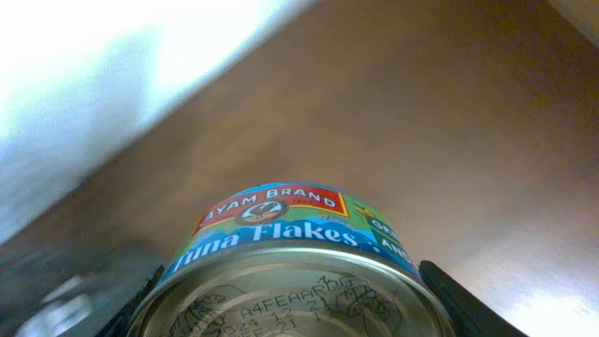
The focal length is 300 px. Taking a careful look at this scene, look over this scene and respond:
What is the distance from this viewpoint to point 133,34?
1.141ft

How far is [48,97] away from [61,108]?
0.023 m

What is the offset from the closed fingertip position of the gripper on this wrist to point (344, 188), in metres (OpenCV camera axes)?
(0.063, -0.007, 0.305)

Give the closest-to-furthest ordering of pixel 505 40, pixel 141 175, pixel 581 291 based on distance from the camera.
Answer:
pixel 581 291, pixel 505 40, pixel 141 175

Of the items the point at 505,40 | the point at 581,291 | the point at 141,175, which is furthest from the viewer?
the point at 141,175

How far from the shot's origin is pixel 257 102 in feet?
1.454

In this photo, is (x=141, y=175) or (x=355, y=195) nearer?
(x=355, y=195)

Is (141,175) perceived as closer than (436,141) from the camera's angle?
No

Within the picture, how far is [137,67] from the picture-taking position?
1.275 feet

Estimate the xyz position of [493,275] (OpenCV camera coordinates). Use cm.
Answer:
(22.8, 12.5, 34.8)

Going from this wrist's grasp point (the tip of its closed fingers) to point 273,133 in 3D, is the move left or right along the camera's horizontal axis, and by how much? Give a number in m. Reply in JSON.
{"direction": "left", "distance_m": 0.032}

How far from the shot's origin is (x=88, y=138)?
0.438 metres

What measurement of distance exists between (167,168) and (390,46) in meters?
0.369

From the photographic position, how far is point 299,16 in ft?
1.459

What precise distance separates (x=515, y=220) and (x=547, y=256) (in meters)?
0.049

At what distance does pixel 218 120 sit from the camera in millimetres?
454

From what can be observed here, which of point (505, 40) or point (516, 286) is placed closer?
point (516, 286)

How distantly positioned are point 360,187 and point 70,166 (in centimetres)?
43.8

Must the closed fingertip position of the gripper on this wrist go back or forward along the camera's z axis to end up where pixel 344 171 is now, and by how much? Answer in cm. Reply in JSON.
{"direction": "forward", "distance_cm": 30.8}

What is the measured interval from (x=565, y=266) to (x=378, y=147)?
24.3 centimetres

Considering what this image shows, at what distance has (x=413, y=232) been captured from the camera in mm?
374

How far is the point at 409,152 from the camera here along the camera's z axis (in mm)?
387

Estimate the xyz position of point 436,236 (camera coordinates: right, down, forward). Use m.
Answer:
(0.170, 0.084, 0.368)

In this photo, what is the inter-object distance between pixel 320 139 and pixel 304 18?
0.184 metres

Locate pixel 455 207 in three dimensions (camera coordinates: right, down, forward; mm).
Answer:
(192, 48, 367)

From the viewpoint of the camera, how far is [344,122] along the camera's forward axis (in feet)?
1.346

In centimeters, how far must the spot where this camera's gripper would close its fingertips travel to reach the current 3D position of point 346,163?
31.8
